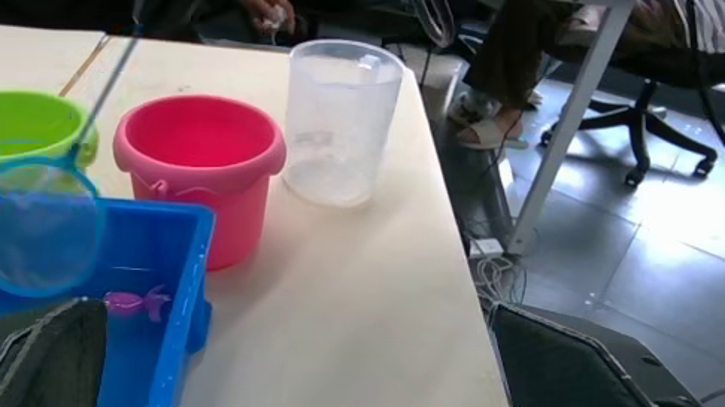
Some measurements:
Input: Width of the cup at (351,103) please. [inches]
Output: 3.2
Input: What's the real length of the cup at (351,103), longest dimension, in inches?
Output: 5.5
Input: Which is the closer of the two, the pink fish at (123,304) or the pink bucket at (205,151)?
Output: pink fish
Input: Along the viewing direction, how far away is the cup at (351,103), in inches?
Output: 17.1
